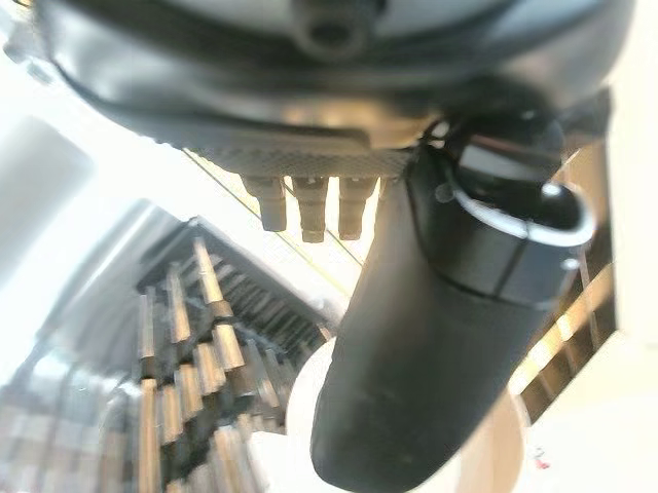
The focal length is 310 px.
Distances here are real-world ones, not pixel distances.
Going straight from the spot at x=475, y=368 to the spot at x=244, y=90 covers seven centimetres.
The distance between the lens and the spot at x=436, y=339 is seven centimetres.
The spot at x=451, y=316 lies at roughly six centimetres from the camera.
